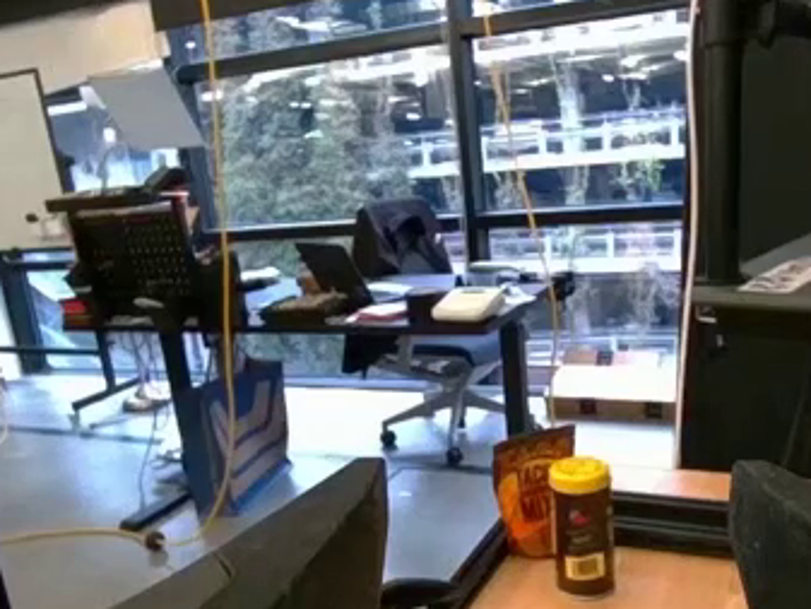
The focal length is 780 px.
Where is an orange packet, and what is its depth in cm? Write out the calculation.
Location: (525, 453)
Edges: (534, 434), (534, 557)
Size in pixels = 557 - 434 = 123 px
Physical size ≈ 11.3 cm
Depth = focal length · physical size / size in pixels = 780 · 11.3 / 123 = 71.7 cm
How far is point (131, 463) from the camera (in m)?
3.422
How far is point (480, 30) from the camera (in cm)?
335.1
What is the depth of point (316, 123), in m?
3.627
